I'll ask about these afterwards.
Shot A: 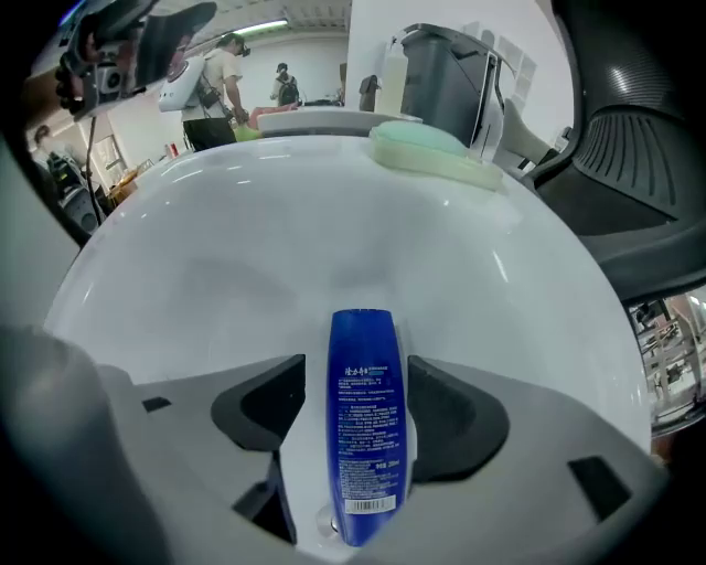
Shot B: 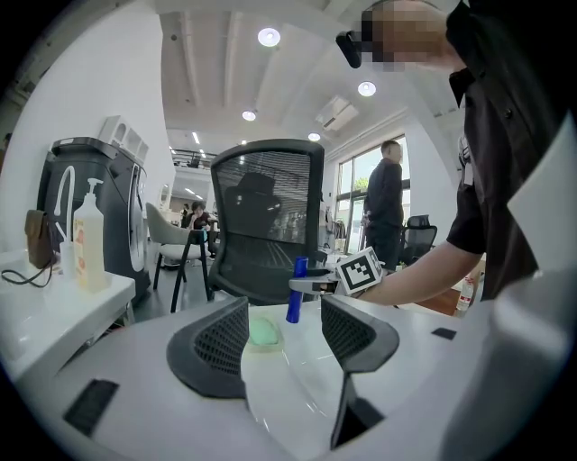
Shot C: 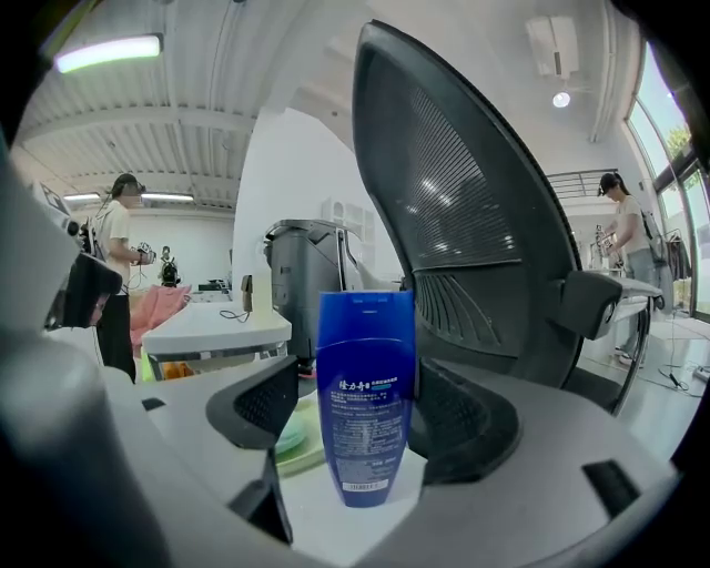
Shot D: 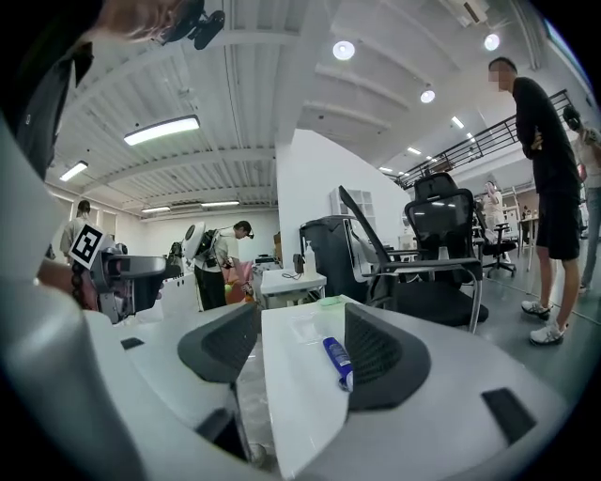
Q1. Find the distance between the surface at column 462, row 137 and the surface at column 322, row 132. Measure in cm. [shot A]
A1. 81.5 centimeters.

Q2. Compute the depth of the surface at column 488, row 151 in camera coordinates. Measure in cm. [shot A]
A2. 70.7 centimeters.

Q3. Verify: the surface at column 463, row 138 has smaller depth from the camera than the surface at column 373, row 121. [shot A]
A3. Nope.

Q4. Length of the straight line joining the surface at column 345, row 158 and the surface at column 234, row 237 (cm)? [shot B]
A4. 677.3 centimeters.

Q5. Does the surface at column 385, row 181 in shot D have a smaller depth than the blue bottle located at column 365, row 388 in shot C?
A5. Nope.

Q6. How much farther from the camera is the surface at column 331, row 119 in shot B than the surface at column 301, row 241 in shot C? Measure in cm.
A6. 269.2 centimeters.

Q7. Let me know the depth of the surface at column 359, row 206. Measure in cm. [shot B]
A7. 494.4 centimeters.

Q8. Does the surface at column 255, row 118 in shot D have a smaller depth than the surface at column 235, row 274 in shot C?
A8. Nope.

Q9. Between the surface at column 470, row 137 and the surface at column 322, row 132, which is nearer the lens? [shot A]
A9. The surface at column 322, row 132.

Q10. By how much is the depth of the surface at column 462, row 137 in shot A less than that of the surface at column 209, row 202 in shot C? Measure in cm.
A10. 229.9 centimeters.

